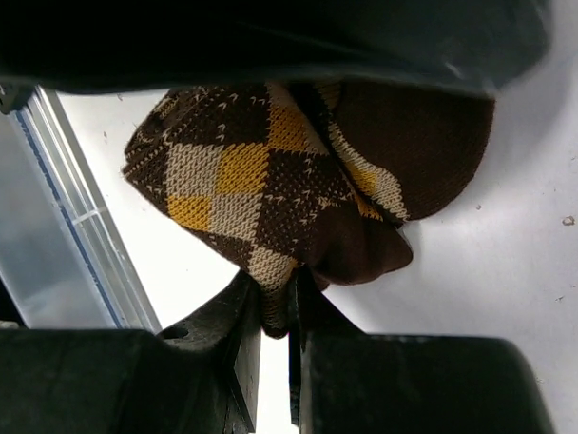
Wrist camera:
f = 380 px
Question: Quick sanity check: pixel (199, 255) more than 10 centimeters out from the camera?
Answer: Yes.

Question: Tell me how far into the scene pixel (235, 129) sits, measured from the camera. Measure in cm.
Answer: 9.8 centimeters.

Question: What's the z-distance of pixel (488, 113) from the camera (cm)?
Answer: 9.3 centimeters.

